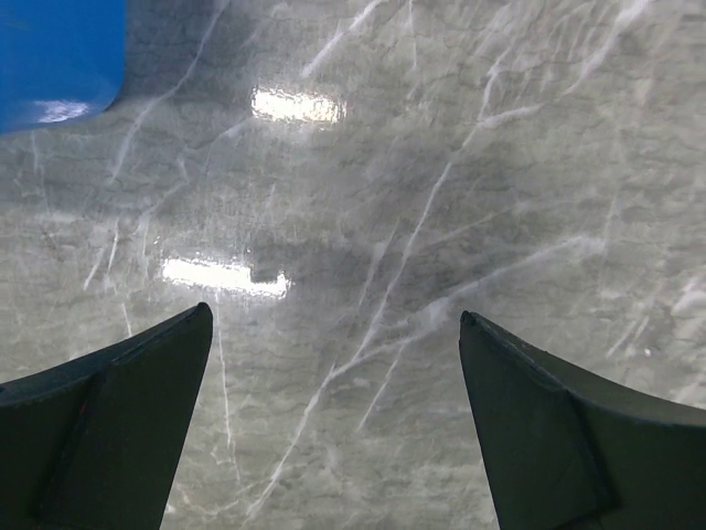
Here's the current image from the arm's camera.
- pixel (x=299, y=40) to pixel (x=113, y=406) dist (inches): 6
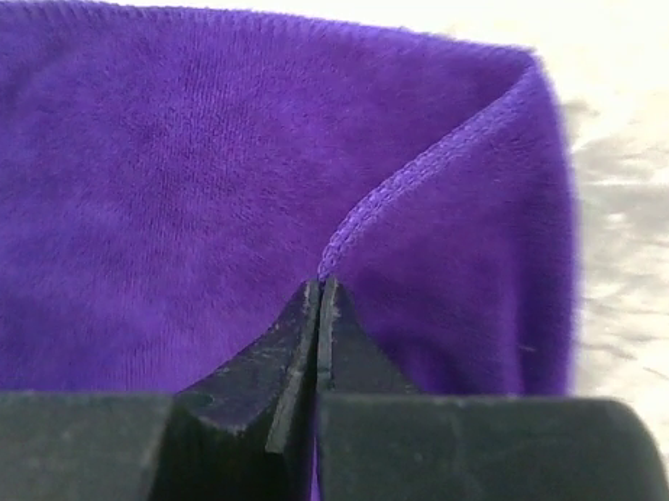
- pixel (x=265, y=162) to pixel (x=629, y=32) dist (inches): 4
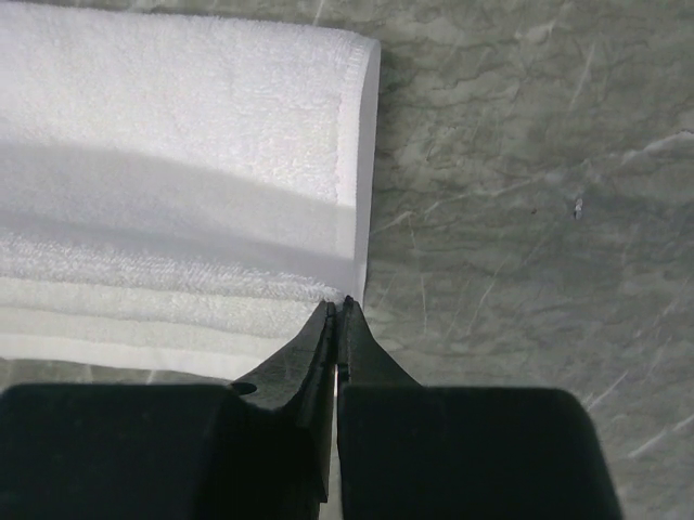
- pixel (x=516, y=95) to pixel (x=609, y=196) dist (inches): 3
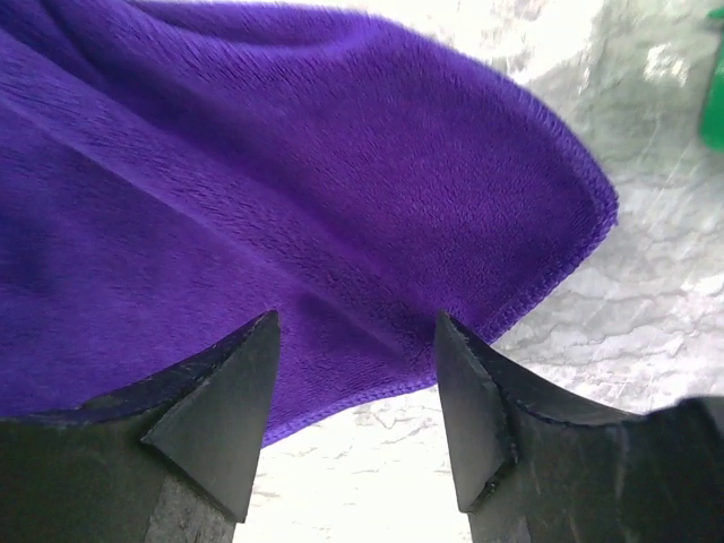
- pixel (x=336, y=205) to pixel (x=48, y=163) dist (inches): 4
